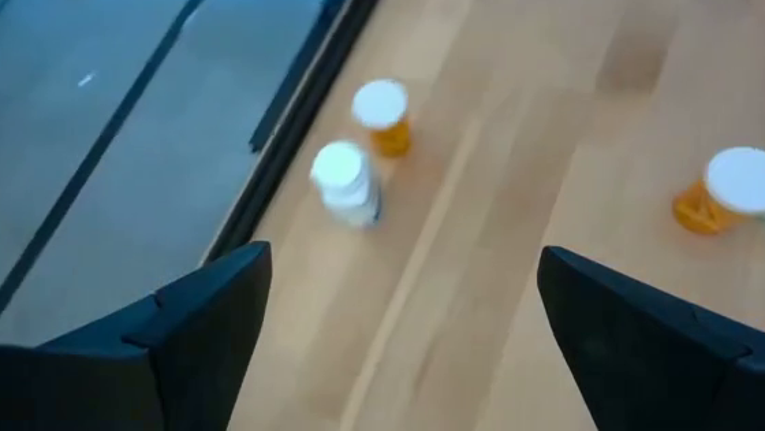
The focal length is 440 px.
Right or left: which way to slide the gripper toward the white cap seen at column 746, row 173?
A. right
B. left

A. right

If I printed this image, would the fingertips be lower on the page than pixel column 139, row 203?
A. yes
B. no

A. yes

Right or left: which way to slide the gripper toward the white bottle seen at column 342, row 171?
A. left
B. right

A. left

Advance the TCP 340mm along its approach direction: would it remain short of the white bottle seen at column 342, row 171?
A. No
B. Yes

A. No

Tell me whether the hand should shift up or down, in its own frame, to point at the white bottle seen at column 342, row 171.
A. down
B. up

A. down

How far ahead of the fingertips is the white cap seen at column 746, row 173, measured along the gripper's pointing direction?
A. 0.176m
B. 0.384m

A. 0.176m

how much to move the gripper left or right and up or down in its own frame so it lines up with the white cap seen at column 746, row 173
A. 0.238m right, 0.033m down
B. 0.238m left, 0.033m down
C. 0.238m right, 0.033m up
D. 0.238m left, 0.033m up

A. 0.238m right, 0.033m down

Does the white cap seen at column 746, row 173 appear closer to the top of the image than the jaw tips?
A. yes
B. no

A. yes

